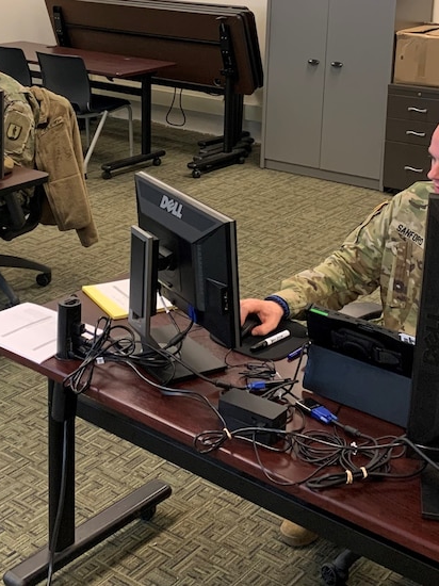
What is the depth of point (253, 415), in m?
1.692
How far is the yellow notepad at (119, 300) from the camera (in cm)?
225.0
